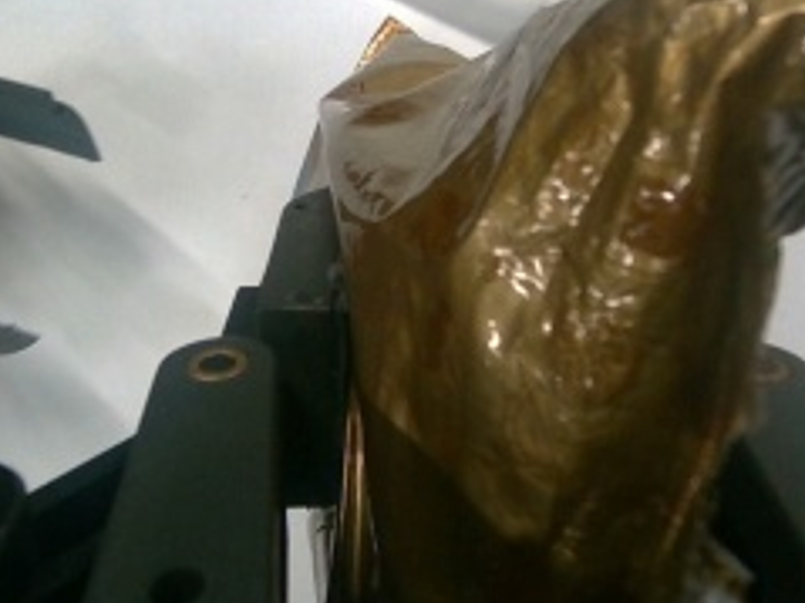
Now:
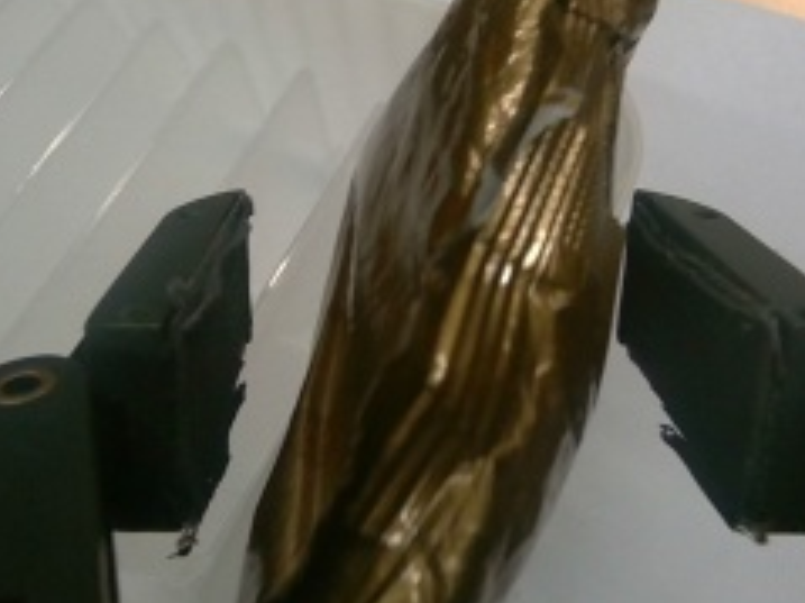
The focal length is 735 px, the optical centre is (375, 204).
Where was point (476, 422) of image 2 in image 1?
moved
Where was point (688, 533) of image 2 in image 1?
out of view
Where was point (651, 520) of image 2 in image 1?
out of view
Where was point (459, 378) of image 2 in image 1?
moved
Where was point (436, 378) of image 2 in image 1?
moved
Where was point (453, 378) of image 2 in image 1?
moved
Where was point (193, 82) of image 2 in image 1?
out of view
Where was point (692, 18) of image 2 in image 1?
out of view
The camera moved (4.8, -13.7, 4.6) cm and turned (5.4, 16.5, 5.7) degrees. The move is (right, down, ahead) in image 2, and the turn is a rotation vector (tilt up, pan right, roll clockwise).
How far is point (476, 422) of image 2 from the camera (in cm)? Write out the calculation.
Same point in image 1: it moved, so can't triangulate
Estimated depth ≈ 6.8 cm
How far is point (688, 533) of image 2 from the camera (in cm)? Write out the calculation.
Same point in image 1: out of view, so can't triangulate
Estimated depth ≈ 19.0 cm
